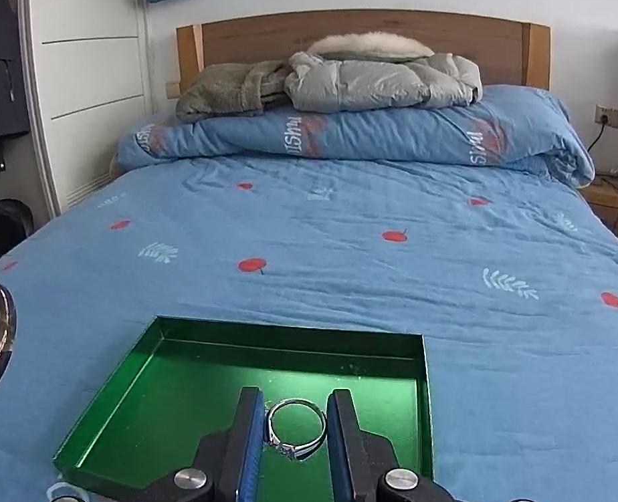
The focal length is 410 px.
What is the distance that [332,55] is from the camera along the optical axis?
1.247 meters

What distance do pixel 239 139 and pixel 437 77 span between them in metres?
0.634

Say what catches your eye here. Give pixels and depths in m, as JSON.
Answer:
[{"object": "small stone setting", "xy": [297, 429], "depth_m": 0.334}, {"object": "blue patterned bed cover", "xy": [520, 345], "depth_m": 0.430}]

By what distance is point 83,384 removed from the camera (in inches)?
15.14

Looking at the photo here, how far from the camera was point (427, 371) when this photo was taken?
34.9 cm

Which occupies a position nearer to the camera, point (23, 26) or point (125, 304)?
point (125, 304)

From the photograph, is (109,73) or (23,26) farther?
(109,73)

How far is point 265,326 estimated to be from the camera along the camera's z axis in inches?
16.80

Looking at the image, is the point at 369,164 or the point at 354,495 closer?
the point at 354,495

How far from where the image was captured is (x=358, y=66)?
1.171m

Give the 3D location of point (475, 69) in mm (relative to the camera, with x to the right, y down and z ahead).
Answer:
(554, -615, 1205)

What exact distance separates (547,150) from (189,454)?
1.221 m

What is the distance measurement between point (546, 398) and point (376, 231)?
1.437ft

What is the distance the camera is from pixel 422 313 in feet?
1.639

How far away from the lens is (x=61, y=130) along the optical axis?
1.297m

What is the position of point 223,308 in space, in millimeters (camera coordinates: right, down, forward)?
(-110, 73, 516)

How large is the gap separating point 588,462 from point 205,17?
6.404 ft

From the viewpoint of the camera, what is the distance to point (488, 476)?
27.7cm
